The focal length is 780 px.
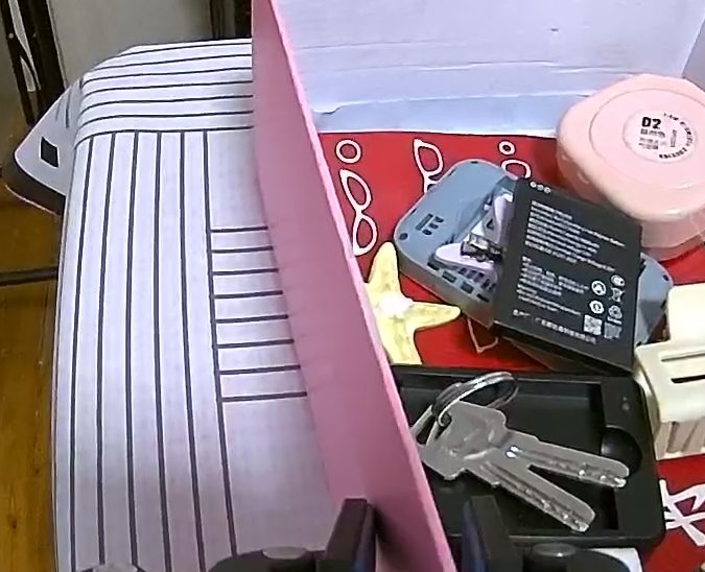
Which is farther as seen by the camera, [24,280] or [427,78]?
[24,280]

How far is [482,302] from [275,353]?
0.073m

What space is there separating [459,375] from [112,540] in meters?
0.122

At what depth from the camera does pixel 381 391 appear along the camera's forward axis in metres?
0.138

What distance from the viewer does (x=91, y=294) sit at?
0.929 ft

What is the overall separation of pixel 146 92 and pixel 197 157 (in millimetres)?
54

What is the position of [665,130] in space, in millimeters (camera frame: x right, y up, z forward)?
(125, 64, 292)

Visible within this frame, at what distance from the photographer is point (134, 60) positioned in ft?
1.216

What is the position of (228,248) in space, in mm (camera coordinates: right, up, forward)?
(-48, 14, 297)

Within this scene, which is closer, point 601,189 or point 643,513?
point 643,513

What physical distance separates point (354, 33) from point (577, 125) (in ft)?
0.313

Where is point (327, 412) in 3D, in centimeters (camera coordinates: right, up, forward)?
(-0.7, -3.5, 21.3)

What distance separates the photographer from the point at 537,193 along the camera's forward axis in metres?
0.270

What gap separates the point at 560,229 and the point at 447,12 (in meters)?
0.097

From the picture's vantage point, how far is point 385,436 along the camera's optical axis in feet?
0.461

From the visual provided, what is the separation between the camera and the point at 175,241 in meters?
0.299

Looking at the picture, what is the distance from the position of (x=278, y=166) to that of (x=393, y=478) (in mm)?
131

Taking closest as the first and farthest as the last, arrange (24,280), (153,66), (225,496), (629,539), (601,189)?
(629,539) → (225,496) → (601,189) → (153,66) → (24,280)

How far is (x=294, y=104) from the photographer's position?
0.658 feet

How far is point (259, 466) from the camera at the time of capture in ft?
0.798

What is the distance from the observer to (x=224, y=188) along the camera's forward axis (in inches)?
12.49

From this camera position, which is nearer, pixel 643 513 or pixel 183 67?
pixel 643 513

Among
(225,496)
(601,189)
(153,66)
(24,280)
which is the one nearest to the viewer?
(225,496)
